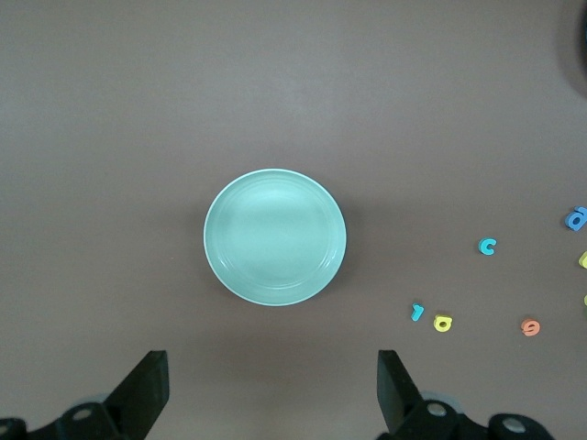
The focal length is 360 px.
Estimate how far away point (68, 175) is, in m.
0.495
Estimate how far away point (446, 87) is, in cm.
47.5
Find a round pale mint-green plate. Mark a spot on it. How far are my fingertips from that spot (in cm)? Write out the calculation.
Where the fingertips would meet: at (274, 358), depth ≈ 16.4 cm
Round pale mint-green plate: at (276, 231), depth ≈ 51.3 cm
Ahead = object depth - fingertip depth = 51.3 - 16.4 = 34.9 cm
Right of the fingertips ≈ -1.8 cm
Down from the fingertips ≈ -5.2 cm
Distance = √(ahead² + right² + down²) = √(34.9² + (-1.8)² + (-5.2)²) = 35.3 cm
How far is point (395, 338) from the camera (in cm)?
55.7
